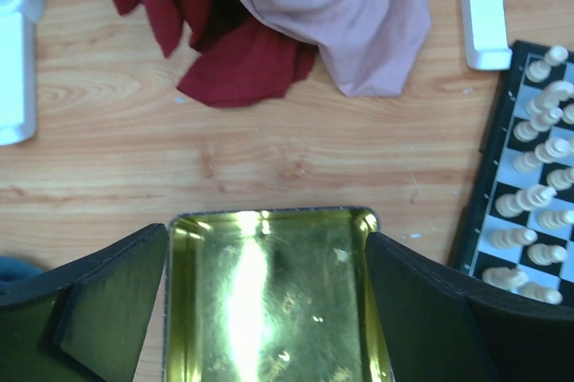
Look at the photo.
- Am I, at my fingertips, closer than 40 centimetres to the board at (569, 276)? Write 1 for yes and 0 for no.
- 1
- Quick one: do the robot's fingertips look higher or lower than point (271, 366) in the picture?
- higher
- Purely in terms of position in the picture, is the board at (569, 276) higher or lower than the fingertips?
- lower
